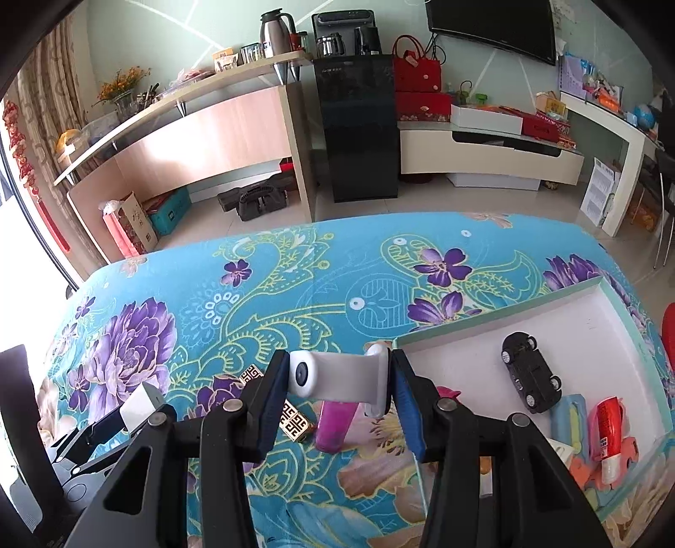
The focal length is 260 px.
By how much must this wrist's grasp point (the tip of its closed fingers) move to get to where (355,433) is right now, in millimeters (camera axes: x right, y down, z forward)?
(13, 75, 51)

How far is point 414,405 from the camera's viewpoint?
0.074 metres

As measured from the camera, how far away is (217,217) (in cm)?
131.9

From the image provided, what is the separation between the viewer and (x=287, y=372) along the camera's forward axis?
0.329 ft

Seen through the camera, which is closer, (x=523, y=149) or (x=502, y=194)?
(x=523, y=149)

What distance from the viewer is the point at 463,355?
0.675ft

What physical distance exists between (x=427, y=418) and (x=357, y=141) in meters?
1.171

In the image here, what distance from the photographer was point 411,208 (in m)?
1.152

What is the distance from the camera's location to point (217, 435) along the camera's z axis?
0.188 feet

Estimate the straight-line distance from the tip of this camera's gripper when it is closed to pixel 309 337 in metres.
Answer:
0.118

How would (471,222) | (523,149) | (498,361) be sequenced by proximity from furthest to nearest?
1. (523,149)
2. (471,222)
3. (498,361)

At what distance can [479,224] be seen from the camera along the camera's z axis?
312mm

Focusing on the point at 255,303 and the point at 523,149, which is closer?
the point at 255,303

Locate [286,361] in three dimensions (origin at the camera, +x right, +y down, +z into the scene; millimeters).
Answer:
(-20, 29, 102)

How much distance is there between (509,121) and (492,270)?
1.307m

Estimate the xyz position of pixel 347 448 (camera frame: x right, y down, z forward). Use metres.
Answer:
(0.009, 0.122, 0.173)

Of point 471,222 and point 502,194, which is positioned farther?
point 502,194

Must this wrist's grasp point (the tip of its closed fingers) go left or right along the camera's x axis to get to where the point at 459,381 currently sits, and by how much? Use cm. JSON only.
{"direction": "right", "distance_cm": 10.2}

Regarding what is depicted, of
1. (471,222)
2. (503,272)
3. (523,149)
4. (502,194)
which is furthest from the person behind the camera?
(502,194)

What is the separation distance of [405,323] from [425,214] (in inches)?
7.20

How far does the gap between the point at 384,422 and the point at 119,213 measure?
146.5 centimetres

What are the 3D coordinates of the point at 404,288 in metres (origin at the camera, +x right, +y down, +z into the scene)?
(0.071, -0.002, 0.264)

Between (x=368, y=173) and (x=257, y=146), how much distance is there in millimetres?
593

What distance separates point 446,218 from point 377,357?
29.4 cm

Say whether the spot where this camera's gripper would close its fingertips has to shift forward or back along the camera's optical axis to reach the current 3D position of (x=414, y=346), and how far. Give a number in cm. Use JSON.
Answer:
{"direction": "forward", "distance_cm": 8.2}

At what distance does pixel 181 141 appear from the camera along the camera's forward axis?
105.0 cm

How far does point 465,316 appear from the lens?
9.17 inches
